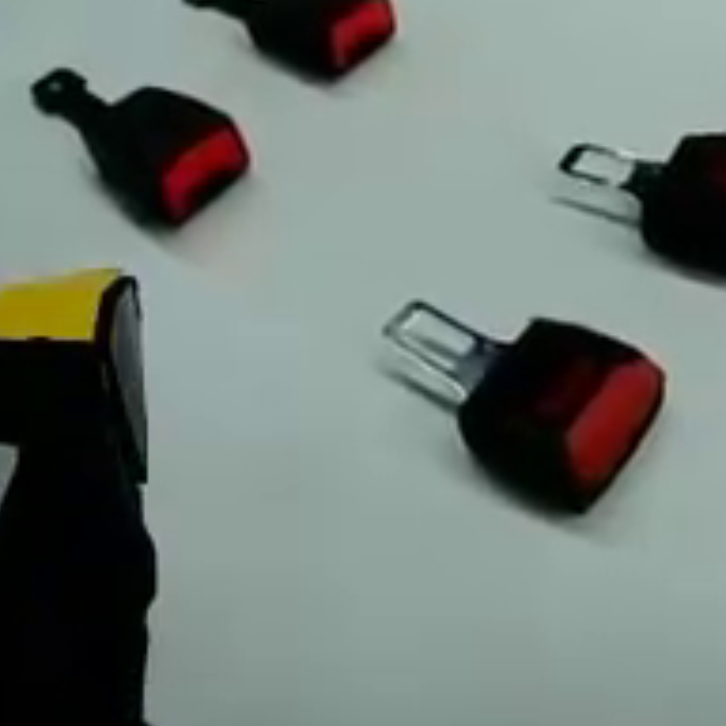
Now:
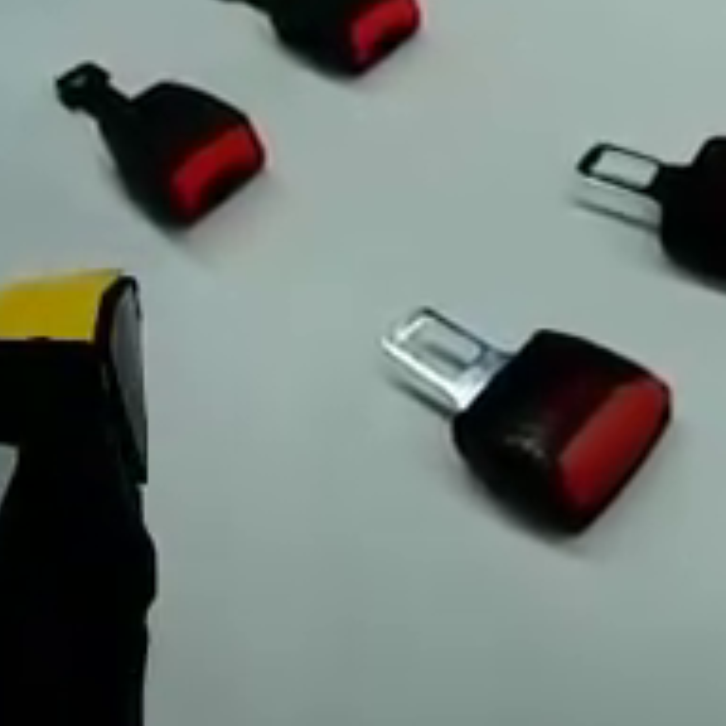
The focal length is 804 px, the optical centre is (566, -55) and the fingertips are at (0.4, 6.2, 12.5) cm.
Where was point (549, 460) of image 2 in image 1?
[553, 444]
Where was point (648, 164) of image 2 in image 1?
[626, 162]
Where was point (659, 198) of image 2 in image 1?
[639, 194]
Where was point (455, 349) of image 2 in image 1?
[449, 341]
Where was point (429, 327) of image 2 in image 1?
[423, 320]
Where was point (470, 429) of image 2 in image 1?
[473, 417]
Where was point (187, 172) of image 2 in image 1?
[175, 174]
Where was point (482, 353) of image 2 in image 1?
[477, 344]
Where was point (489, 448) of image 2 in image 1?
[493, 434]
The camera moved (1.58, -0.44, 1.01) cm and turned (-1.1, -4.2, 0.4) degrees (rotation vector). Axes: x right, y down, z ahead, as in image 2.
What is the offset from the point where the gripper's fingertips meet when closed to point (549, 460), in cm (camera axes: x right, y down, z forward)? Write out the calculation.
Match in image 1: (553, 444)
Lens distortion: significant, but it mostly cancels in the depth
Without the rotation = (553, 444) rotated by (1.1, 4.2, -0.4) degrees = (615, 424)
Disparity in x = 615 - 549 = 66 px
Pixels from centre = 615 - 566 = 49 px
Depth = (focal length * move right - pixels from centre * move ahead) / disparity = (804 * 1.58 - 49 * 1.01) / 66 = (1270.32 - 49.49) / 66 = 1220.83 / 66 = 18.5 cm
Right of the camera: about -0.4 cm
Down from the camera: about 13.9 cm
From the fingertips = (right, down, depth) - fingertips = (-0.4, 13.9, 18.5) - (0.4, 6.2, 12.5) = (-0.8, 7.7, 6.0) cm
Between the fingers? no
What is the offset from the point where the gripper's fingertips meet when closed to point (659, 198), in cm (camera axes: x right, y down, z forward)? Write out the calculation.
Match in image 1: (639, 194)
Lens distortion: small
Without the rotation = (639, 194) rotated by (1.1, 4.2, -0.4) degrees = (700, 179)
Disparity in x = 700 - 659 = 41 px
Pixels from centre = 700 - 566 = 134 px
Depth = (focal length * move right - pixels from centre * move ahead) / disparity = (804 * 1.58 - 134 * 1.01) / 41 = (1270.32 - 135.34) / 41 = 1134.98 / 41 = 27.7 cm
Right of the camera: about 3.4 cm
Down from the camera: about 9.1 cm
From the fingertips = (right, down, depth) - fingertips = (3.4, 9.1, 27.7) - (0.4, 6.2, 12.5) = (3.0, 2.9, 15.2) cm
Between the fingers? no
